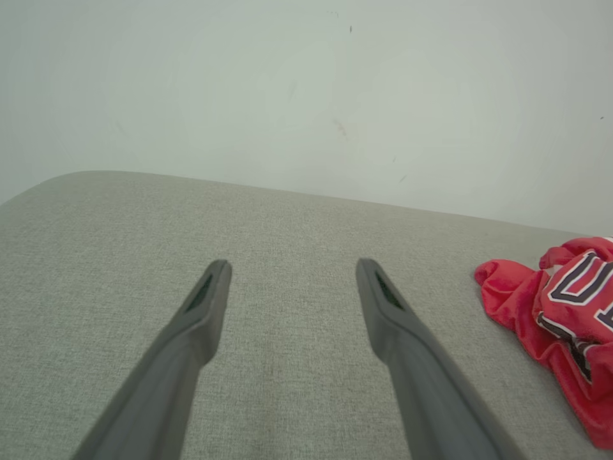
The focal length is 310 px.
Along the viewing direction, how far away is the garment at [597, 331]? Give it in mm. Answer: 218 millimeters
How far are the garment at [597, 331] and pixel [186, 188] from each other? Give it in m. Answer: 0.429 meters
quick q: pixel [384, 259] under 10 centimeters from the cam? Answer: nope
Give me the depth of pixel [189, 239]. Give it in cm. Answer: 30.6 centimeters
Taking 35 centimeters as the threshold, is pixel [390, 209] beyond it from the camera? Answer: yep
